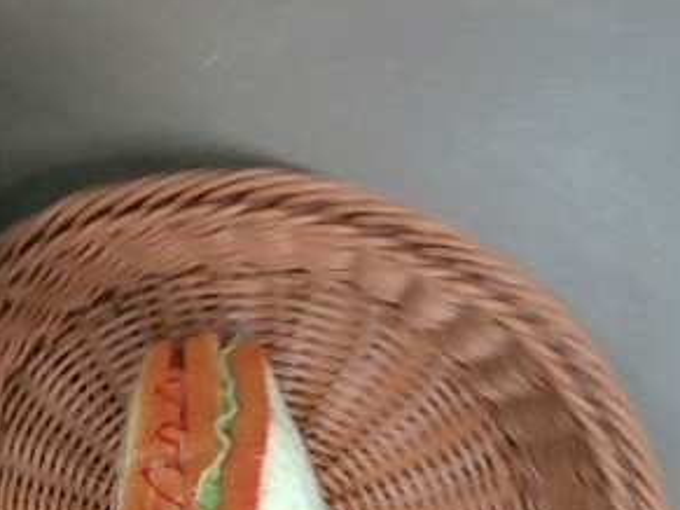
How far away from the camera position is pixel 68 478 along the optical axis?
339 millimetres

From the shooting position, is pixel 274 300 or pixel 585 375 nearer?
pixel 585 375

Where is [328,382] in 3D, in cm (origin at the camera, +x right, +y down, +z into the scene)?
(-0.5, 4.7, 33.7)

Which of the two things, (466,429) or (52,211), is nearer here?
(52,211)

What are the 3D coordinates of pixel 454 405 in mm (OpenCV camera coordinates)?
(41, 56, 341)

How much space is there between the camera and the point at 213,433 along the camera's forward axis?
0.276 meters

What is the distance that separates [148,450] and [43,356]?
8.3 centimetres

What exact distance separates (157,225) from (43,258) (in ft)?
0.130

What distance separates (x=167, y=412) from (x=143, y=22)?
142 millimetres

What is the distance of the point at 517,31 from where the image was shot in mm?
334

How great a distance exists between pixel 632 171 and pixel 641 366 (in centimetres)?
7.2

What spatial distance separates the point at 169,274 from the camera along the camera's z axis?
33.2 cm

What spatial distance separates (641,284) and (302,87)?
142 millimetres

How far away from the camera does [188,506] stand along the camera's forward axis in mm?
256

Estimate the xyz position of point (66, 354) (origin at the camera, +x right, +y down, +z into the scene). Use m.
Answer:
(-0.105, 0.038, 0.336)

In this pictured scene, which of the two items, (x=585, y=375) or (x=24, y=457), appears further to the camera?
(x=24, y=457)

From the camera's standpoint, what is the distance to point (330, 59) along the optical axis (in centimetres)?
33.4

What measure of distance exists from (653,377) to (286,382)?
0.447ft

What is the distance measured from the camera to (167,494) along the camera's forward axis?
0.856 feet

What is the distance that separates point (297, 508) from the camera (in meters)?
0.279

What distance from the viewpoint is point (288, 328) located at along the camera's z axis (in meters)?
0.334
